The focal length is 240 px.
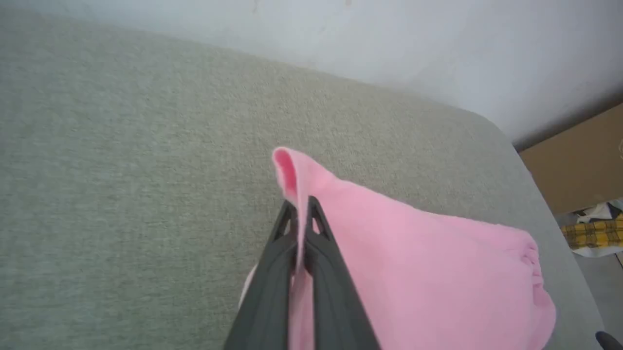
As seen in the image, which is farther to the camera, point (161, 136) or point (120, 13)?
point (120, 13)

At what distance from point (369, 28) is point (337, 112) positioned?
0.674 ft

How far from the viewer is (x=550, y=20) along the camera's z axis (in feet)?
1.32

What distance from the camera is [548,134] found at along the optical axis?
33.03 inches

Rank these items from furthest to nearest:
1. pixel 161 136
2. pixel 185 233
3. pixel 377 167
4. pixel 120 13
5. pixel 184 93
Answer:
pixel 120 13 > pixel 377 167 > pixel 184 93 > pixel 161 136 > pixel 185 233

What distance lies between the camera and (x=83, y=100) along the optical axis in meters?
0.16

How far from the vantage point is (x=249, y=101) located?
225 millimetres

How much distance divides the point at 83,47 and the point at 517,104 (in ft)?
2.91

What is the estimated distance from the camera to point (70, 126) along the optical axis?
148mm

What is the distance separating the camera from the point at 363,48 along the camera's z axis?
414 millimetres

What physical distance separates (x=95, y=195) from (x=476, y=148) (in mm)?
481

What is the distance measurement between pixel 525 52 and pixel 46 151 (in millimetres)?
730

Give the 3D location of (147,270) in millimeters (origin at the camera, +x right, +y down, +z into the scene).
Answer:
(-87, 55, 129)

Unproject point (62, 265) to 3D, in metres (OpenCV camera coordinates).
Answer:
(-0.123, 0.048, 0.114)

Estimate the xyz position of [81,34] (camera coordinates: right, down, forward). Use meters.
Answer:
(-0.193, -0.116, 0.193)

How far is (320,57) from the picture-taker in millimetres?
418

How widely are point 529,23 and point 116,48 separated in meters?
0.62

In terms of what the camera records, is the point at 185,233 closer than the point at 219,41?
Yes

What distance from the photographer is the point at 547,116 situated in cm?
71.9

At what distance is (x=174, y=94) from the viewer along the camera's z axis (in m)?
0.20

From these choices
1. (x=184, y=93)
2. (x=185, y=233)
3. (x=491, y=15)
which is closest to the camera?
(x=185, y=233)

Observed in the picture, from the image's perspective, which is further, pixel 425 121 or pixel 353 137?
pixel 425 121

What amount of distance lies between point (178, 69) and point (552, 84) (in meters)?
0.83
